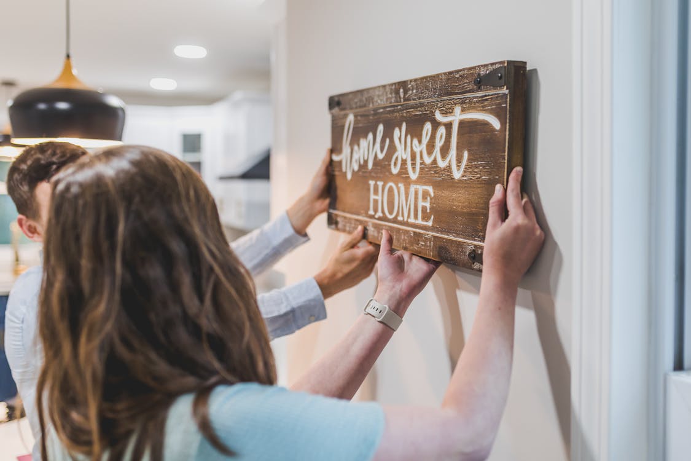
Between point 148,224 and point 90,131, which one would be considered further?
point 90,131

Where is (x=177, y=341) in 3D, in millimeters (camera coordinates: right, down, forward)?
(-169, 111, 591)

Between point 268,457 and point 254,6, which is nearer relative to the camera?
point 268,457

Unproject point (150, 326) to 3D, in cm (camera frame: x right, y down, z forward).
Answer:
(-20, 10, 60)

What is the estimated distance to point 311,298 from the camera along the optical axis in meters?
1.23

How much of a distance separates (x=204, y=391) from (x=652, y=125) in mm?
562

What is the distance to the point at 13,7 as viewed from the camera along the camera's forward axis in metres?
2.58

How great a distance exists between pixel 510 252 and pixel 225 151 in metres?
4.70

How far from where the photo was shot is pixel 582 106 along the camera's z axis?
2.22 feet

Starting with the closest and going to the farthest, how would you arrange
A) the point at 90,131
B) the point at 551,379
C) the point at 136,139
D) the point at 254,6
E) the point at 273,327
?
the point at 551,379 → the point at 273,327 → the point at 90,131 → the point at 254,6 → the point at 136,139

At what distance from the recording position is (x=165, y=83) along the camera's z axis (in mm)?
4902

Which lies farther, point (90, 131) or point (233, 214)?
point (233, 214)

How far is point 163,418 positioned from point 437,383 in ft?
1.87

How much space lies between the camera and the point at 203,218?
2.07 ft

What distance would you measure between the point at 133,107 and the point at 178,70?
1394 millimetres

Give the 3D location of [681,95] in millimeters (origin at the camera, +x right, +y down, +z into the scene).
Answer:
(379, -152, 664)

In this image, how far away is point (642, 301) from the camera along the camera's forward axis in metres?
0.67

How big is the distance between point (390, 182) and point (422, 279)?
0.61 feet

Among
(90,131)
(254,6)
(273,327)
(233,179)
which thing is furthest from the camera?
(233,179)

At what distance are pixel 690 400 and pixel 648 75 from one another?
1.17ft

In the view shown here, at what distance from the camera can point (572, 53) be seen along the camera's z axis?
691mm

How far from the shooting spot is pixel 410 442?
0.58 meters

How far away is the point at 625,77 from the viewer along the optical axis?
0.64m
